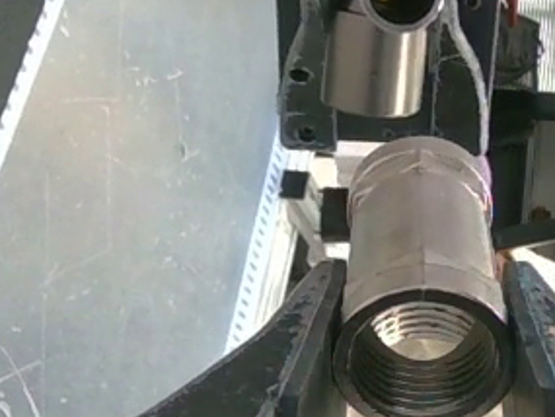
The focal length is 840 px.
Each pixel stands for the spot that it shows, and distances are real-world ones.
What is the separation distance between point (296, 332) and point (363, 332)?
16 mm

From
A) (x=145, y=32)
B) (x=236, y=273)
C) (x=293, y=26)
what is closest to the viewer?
(x=293, y=26)

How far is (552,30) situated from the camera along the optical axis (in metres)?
4.298

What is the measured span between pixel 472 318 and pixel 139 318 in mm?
489

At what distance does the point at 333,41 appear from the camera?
239mm

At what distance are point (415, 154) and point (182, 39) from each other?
0.481m

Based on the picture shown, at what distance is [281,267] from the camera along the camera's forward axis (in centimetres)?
84.9

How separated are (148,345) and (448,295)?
507mm

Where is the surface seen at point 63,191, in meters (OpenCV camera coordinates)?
(-0.114, -0.010, 0.492)

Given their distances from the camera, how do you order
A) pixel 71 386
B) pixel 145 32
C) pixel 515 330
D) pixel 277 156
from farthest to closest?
1. pixel 277 156
2. pixel 145 32
3. pixel 71 386
4. pixel 515 330

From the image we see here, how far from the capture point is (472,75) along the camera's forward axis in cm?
27.4

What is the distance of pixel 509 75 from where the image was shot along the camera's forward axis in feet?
13.653

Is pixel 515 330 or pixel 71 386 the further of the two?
pixel 71 386

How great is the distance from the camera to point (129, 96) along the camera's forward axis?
54.8cm

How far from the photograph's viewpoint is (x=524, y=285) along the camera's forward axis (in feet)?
0.378

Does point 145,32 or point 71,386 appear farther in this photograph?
point 145,32

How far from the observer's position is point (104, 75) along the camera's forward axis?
51.7 cm

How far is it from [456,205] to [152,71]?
463 millimetres

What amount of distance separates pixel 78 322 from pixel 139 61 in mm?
165

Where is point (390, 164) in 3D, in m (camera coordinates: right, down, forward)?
(0.020, -0.008, 0.145)

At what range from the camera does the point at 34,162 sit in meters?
0.465

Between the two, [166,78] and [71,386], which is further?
[166,78]

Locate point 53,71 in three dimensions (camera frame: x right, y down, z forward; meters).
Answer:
(-0.115, -0.074, 0.471)
